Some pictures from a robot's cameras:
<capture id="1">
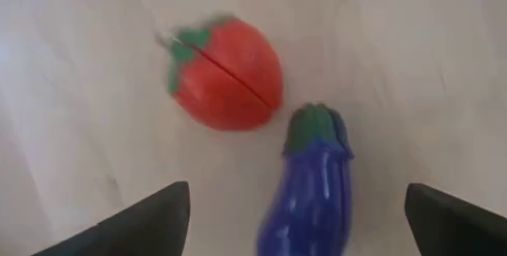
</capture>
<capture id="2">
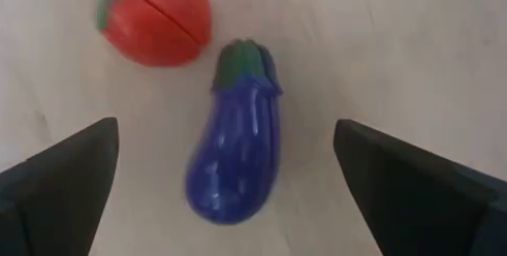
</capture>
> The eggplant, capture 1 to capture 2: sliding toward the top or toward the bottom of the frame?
toward the top
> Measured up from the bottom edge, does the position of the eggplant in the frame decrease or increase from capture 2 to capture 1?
decrease
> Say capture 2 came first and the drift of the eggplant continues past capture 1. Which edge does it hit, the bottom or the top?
the bottom
